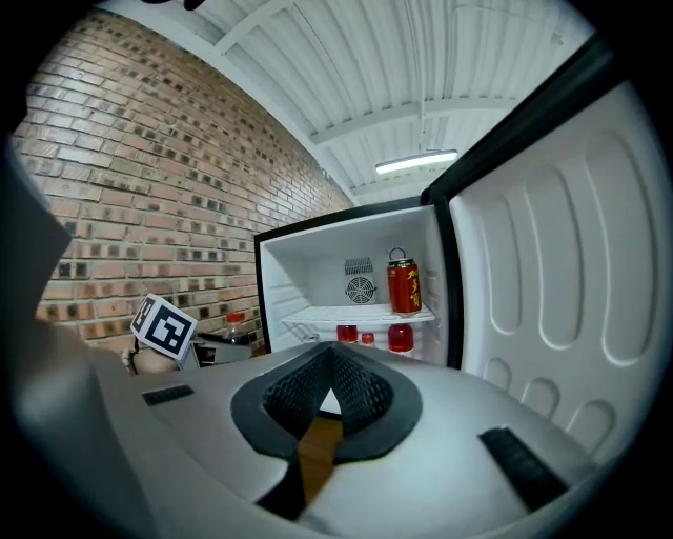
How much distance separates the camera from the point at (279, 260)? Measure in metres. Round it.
It's about 0.41 metres away.
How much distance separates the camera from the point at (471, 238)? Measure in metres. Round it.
It's about 0.15 metres away.
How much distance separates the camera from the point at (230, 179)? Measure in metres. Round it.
It's about 0.67 metres away.
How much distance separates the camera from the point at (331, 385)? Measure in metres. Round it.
It's about 0.10 metres away.
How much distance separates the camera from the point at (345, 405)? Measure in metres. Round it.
It's about 0.08 metres away.
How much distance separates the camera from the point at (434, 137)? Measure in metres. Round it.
It's about 1.56 metres away.
